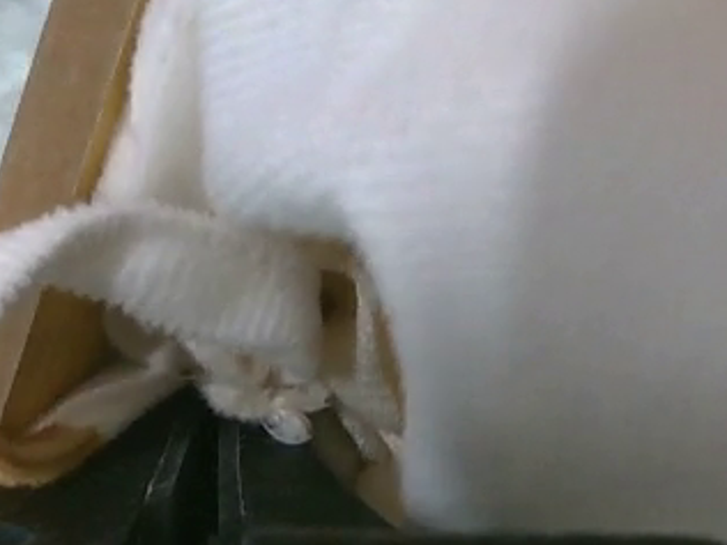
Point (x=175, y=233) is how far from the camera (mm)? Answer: 101 millimetres
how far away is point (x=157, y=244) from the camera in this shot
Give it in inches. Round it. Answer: 4 inches
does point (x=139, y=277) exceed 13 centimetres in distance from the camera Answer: No
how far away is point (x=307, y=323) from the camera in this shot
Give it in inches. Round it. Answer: 4 inches
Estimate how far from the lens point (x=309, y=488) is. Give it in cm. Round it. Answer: 9 centimetres
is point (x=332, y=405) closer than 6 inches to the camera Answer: Yes
